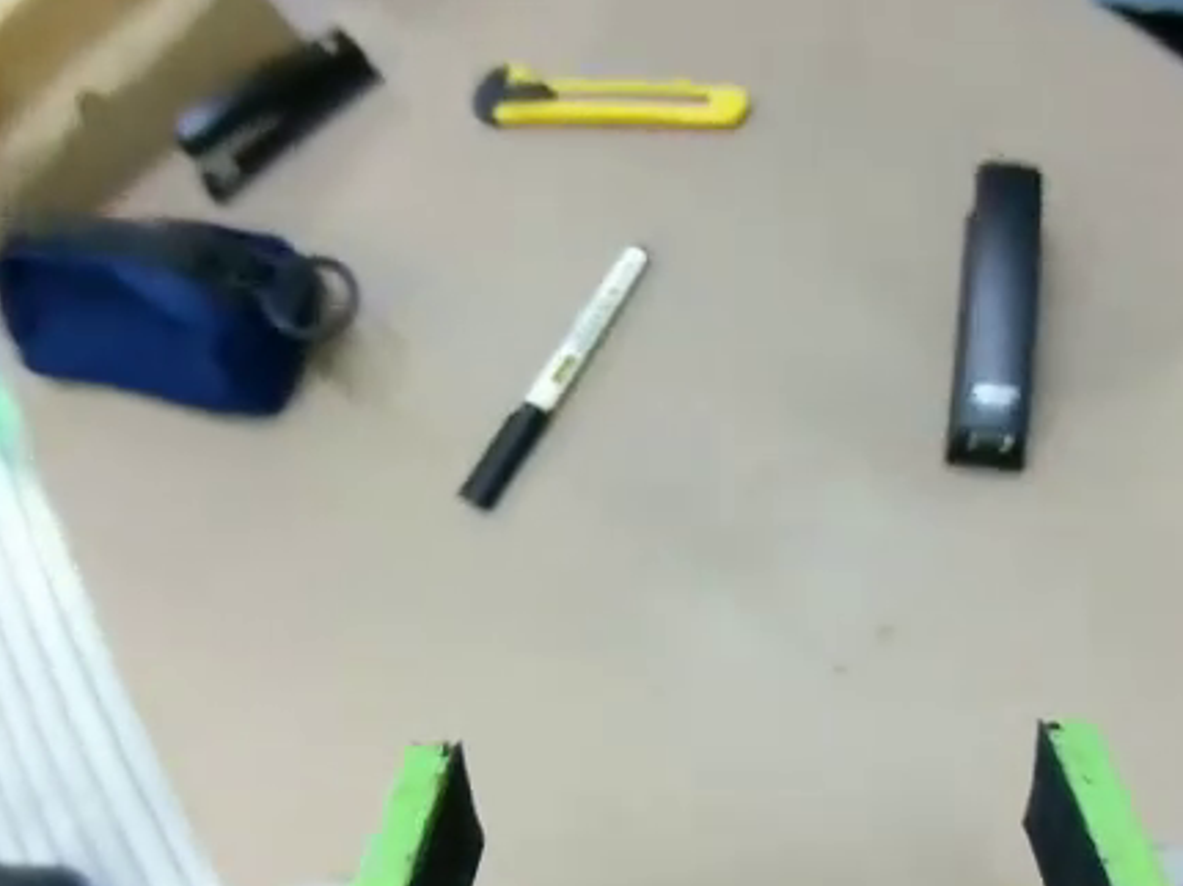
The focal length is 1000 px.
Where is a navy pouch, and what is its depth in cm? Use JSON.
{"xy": [191, 315], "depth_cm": 39.2}
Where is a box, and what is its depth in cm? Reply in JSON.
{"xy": [59, 56], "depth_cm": 58.3}
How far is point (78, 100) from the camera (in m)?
0.466
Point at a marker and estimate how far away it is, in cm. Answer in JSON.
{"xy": [521, 427], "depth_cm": 41.5}
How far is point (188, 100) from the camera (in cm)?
51.9
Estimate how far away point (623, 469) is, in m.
0.412
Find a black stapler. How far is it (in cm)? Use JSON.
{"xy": [284, 97], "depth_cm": 48.8}
